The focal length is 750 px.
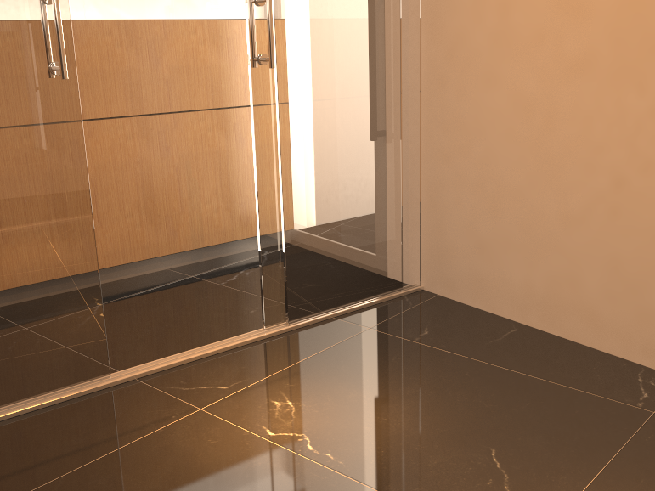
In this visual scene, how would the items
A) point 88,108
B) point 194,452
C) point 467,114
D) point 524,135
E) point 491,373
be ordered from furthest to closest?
point 88,108
point 467,114
point 524,135
point 491,373
point 194,452

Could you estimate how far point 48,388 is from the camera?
2.96 metres

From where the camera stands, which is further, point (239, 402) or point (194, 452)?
point (239, 402)

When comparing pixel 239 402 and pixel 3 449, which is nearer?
pixel 3 449

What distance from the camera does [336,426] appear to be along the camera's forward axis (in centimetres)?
269

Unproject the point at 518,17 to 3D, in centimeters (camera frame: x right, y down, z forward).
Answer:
(84, -100, 324)

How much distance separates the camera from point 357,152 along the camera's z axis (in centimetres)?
362

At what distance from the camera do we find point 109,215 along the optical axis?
167 inches

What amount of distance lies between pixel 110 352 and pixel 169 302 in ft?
2.09

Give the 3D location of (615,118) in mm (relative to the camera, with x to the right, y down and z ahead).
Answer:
(1152, -508, 2960)

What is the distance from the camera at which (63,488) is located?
7.85 ft

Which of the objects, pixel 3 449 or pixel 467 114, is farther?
pixel 467 114

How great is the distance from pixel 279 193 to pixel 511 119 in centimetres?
111

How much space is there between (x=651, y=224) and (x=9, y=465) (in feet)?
8.16

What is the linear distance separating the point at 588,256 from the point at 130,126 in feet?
8.31

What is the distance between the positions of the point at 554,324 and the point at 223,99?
92.5 inches

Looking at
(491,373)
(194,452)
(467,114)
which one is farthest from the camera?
(467,114)

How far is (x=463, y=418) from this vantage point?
2.72 m

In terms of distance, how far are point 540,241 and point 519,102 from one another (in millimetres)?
634

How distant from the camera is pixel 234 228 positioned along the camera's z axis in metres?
4.75

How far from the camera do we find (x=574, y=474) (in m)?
2.35

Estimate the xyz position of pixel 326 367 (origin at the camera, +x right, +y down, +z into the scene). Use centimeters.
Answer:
(0, 51, 317)

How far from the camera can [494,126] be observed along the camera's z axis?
3.46 m
